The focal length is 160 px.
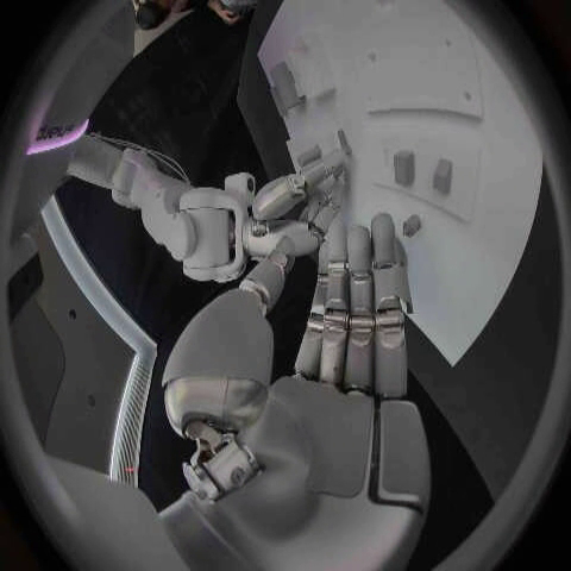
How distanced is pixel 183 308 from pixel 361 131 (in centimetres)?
190.6

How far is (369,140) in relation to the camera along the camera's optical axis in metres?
0.14

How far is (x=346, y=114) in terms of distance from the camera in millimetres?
144

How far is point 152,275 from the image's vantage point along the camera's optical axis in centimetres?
118.3

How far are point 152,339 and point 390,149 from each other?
7.864 feet

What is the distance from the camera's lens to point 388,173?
0.14m

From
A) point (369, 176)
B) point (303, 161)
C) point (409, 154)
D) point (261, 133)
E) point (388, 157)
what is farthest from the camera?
point (261, 133)

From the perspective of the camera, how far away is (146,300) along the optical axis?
4.211ft

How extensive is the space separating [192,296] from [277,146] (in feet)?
5.06

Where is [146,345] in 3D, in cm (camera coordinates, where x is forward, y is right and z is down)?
(142.1, -168.6, 57.6)

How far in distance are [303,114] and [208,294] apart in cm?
163.3

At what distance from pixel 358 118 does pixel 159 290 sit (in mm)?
1811

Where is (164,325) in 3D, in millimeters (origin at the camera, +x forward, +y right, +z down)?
(1554, -1468, 380)

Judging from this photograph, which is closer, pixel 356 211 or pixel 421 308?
pixel 421 308

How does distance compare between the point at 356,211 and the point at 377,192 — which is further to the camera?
the point at 356,211

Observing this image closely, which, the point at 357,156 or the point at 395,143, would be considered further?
the point at 357,156

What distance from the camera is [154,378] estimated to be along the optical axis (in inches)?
49.31

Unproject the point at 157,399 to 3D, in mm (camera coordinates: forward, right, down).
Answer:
(1061, -1226, 859)

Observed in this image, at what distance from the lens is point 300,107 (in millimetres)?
208

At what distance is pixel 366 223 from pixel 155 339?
7.750 ft

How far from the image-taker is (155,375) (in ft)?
4.20

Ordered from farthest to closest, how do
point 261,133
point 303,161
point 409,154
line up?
point 261,133, point 303,161, point 409,154

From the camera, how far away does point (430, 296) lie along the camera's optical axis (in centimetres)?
15.8
